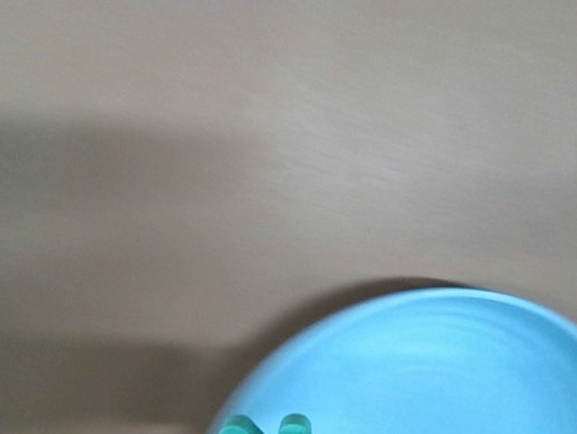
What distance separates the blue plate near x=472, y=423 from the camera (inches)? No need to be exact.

9 inches

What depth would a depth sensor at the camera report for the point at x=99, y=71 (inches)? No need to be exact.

8 inches

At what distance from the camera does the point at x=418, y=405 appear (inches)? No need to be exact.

9 inches

